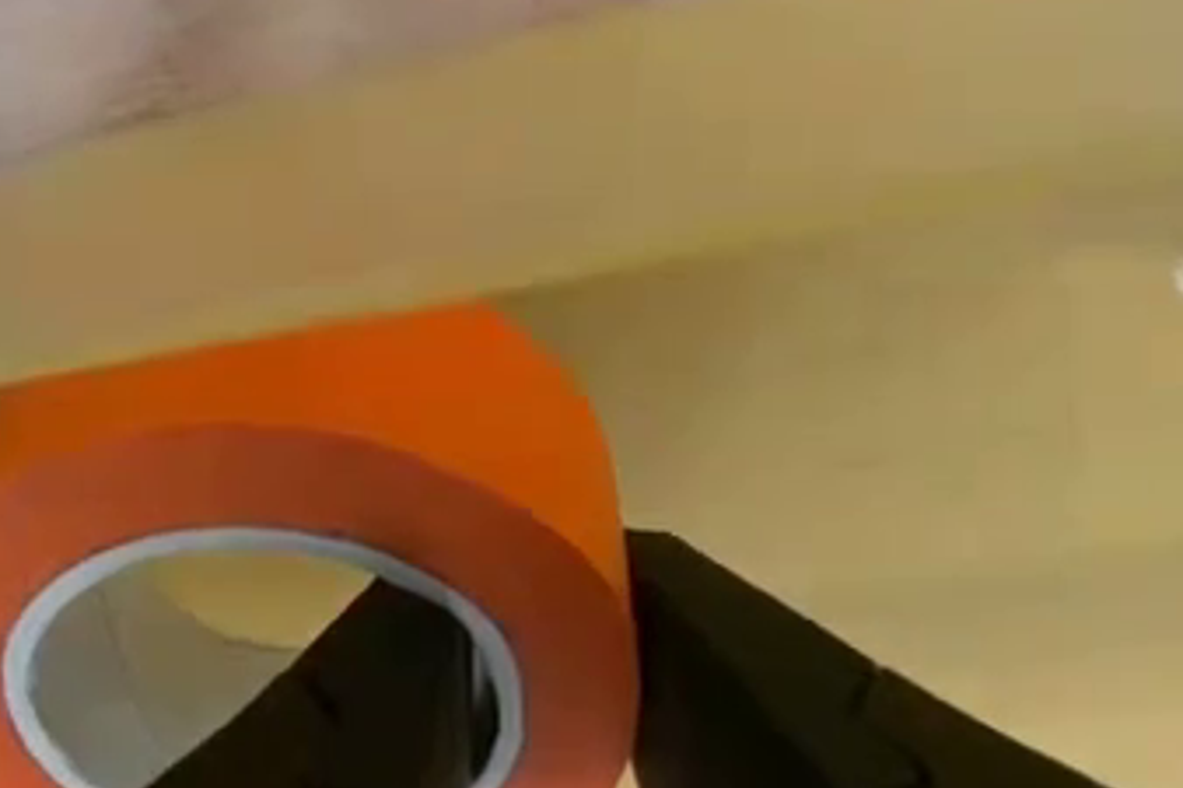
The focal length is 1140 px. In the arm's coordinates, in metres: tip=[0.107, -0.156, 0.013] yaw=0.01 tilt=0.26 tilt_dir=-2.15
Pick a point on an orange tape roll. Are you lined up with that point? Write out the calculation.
Orange tape roll: pixel (376, 443)
Spot straight below the gripper: (534, 563)
Offset right in the image: about -0.011 m
Offset up in the image: about 0.027 m
Image right, in the arm's axes = (cos(yaw), sin(yaw)) = (cos(0.01), sin(0.01)) = (1.000, 0.010)
Image up, in the arm's axes = (-sin(yaw), cos(yaw)) = (-0.010, 1.000)
Move = offset right * image right + offset up * image up = -0.011 * (1.000, 0.010) + 0.027 * (-0.010, 1.000) = (-0.011, 0.027) m
Goal = tip + move = (0.107, -0.156) + (-0.011, 0.027) = (0.096, -0.129) m
Distance to move = sqrt((-0.011)^2 + 0.027^2) = 0.029 m
Lined up (within 0.02 m)? 0.029 >= 0.02, so no
